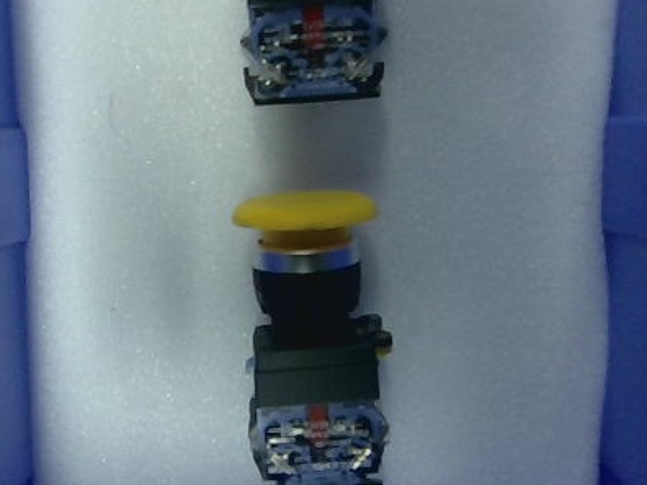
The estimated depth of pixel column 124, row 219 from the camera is 22 centimeters.
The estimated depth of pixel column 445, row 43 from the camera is 22 centimeters.
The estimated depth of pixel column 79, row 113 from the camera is 22 centimeters.
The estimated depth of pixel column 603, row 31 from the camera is 22 centimeters.
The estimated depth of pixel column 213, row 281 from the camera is 23 centimeters.
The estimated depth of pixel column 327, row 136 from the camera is 22 centimeters.
